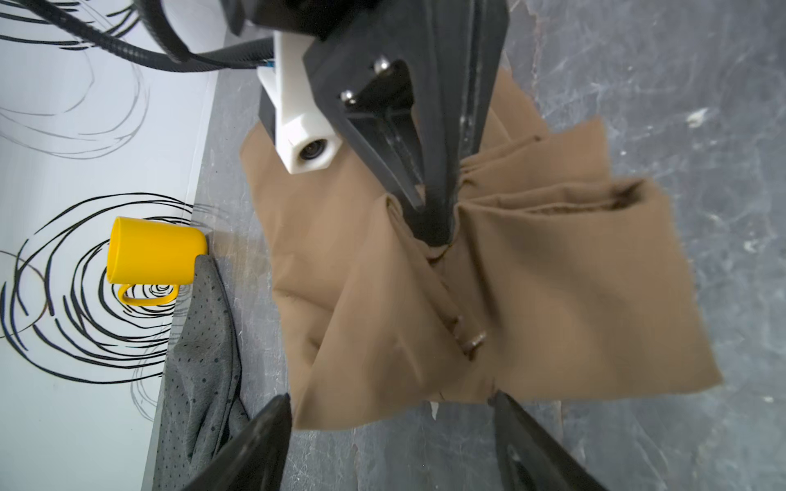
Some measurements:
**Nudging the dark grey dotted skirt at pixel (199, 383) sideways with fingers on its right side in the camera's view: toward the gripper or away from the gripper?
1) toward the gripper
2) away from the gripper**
2) away from the gripper

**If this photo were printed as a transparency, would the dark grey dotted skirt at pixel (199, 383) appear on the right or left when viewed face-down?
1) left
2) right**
2) right

